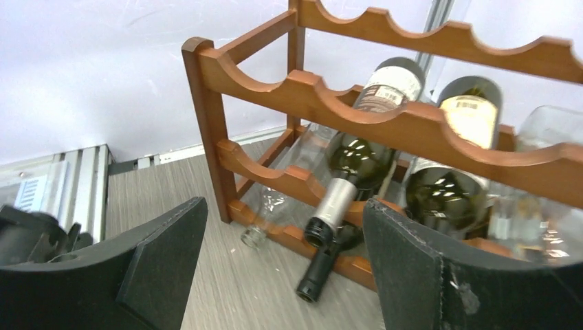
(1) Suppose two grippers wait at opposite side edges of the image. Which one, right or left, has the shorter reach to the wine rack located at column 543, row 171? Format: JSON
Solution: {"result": "right"}
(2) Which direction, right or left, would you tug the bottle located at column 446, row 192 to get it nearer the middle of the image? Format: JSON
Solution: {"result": "left"}
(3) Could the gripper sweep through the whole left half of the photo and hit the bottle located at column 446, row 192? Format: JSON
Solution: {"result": "no"}
